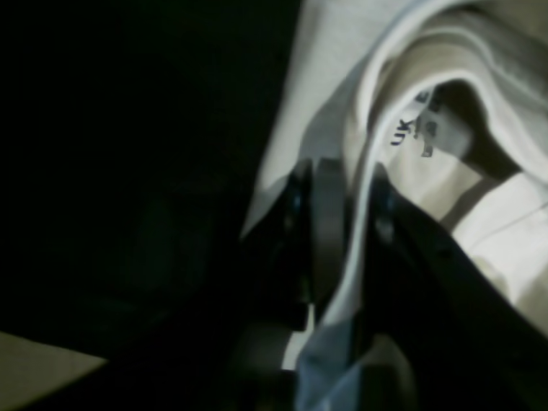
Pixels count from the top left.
Question: Give the depth of the spot at (153, 264) relative to the camera. Reply in plain English.
Answer: Seen from the camera, the spot at (153, 264) lies at a depth of 0.184 m.

Question: I'd like the distance from the camera to the spot at (128, 243). Reply in plain English.
Answer: The camera sees the spot at (128, 243) at a depth of 0.184 m.

Question: Find the distance between the spot at (182, 251) and the camera. Reply in plain English.
Answer: The distance from the camera to the spot at (182, 251) is 0.181 m.

Question: Report the depth value at the spot at (236, 127). Reply in plain English.
Answer: The depth of the spot at (236, 127) is 0.169 m.

Question: I want to know how far the spot at (146, 274) is from the camera. Reply in plain English.
Answer: The spot at (146, 274) sits 0.185 m from the camera.

Question: I'd like the distance from the camera to the spot at (239, 108). Reply in plain English.
Answer: The depth at the spot at (239, 108) is 0.167 m.

